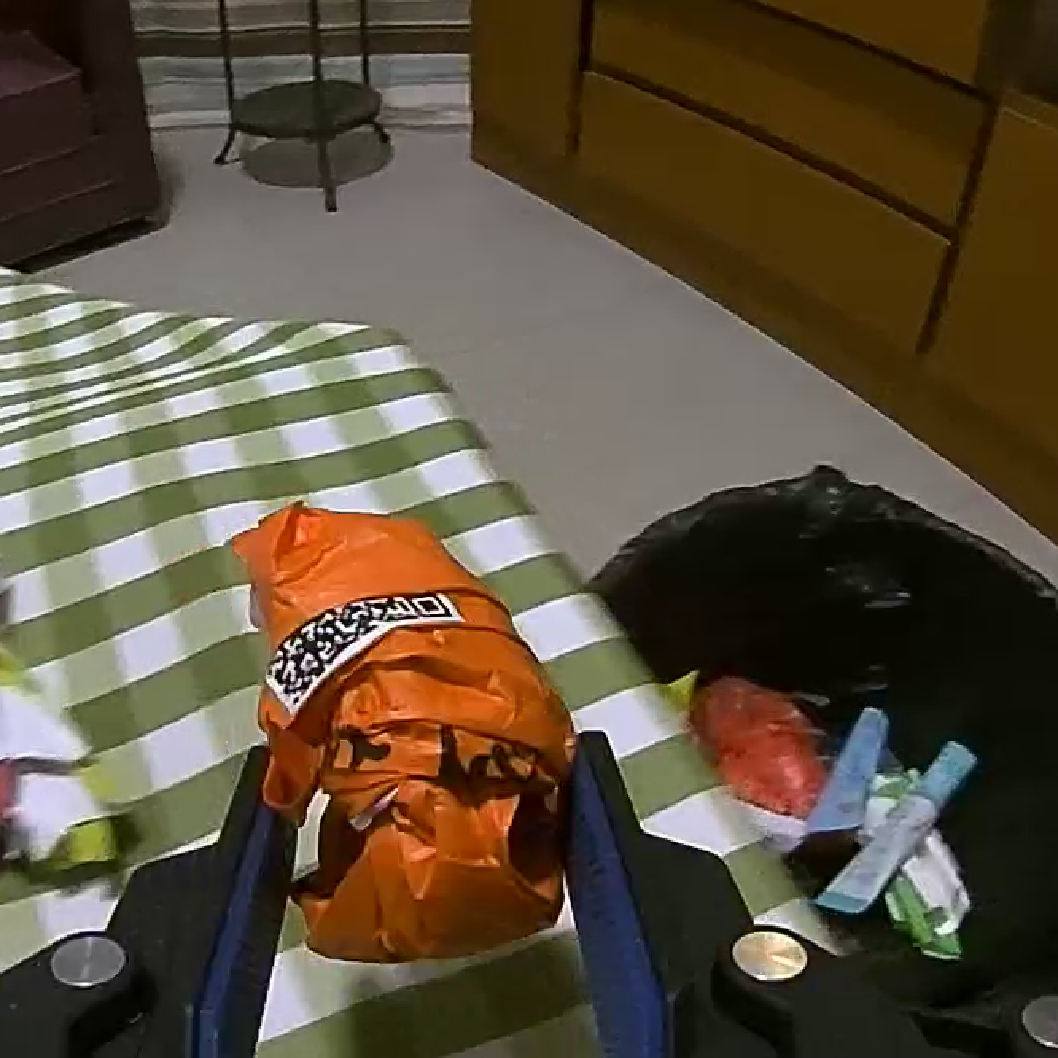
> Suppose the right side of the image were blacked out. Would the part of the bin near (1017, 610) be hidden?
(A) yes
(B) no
(A)
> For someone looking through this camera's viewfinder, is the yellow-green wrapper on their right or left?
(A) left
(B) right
(A)
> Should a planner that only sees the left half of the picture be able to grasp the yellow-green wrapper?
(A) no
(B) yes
(B)
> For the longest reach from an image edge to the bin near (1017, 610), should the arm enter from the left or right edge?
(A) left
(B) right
(A)
